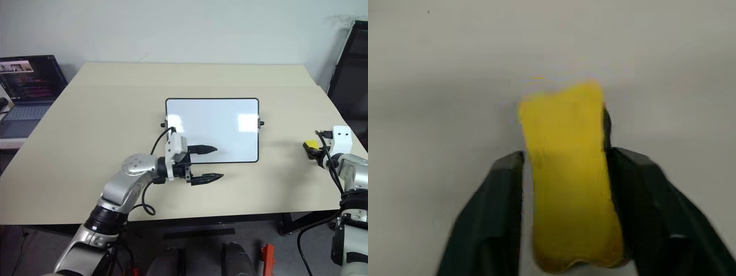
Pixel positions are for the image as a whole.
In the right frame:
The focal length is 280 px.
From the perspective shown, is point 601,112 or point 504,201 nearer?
point 504,201

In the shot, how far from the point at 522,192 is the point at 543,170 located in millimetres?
12

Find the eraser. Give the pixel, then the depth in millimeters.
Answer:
(570,171), 88 millimeters

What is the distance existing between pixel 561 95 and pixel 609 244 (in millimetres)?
51

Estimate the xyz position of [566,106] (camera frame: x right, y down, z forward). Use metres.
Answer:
(0.005, -0.011, 0.097)

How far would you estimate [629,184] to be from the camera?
8.2cm

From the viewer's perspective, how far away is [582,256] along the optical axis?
7.8cm

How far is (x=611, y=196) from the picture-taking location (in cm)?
8.8

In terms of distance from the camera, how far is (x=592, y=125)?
0.095m

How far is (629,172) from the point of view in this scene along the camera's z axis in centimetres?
8.4

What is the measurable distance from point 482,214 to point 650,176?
0.147 ft

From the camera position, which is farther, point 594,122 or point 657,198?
point 594,122

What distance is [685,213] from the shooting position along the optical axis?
0.222ft

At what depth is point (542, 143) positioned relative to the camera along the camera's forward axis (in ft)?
0.308

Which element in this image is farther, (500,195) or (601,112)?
(601,112)

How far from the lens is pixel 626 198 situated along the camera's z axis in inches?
3.33

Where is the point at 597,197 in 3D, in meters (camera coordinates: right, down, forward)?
(0.014, 0.018, 0.086)
